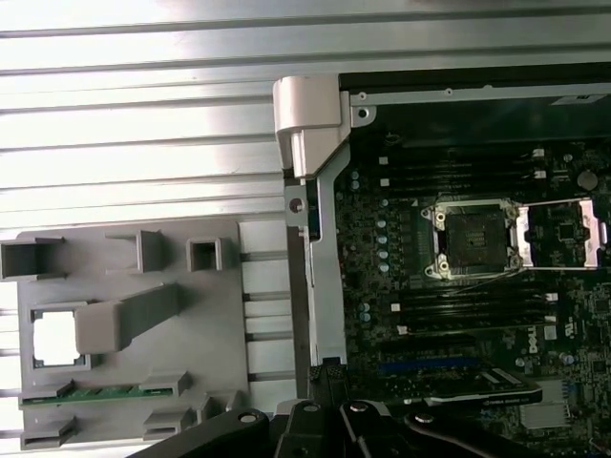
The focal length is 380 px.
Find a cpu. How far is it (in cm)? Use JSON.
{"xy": [56, 336], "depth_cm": 35.1}
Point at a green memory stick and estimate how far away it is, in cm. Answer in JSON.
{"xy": [96, 393], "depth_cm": 34.9}
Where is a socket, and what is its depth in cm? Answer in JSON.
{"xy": [474, 239], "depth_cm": 36.1}
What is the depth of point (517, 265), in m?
0.356
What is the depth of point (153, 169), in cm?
37.9
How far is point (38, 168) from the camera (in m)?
0.377
